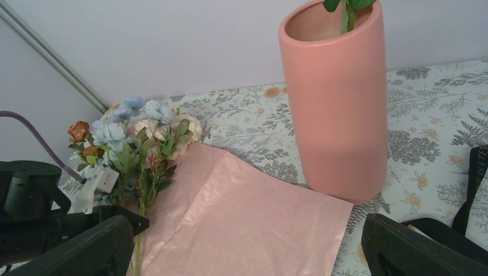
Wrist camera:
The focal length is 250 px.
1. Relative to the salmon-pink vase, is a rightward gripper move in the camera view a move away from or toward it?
toward
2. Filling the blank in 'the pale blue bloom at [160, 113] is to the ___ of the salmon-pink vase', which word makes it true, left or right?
left
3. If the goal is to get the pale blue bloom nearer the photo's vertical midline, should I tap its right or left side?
left
